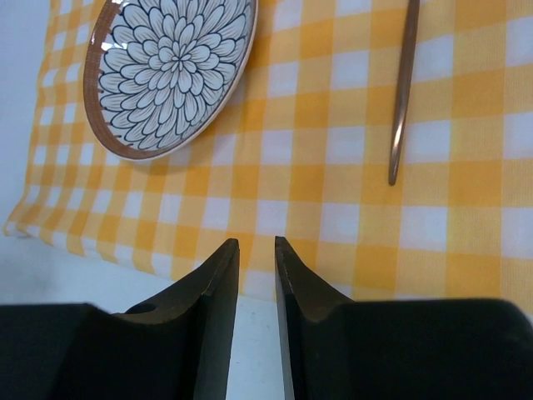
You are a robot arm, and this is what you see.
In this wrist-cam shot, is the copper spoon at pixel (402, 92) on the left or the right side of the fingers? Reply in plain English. Aligning the TCP with the copper spoon at pixel (402, 92) requires a shift to the right.
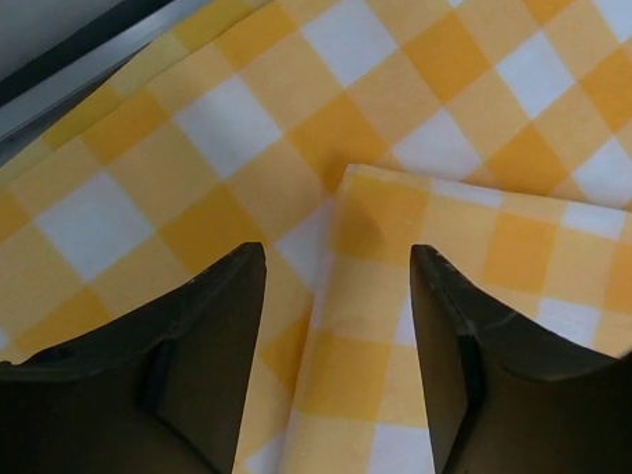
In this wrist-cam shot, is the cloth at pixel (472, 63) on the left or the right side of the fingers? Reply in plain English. Aligning the TCP with the cloth at pixel (472, 63) requires a shift to the right.
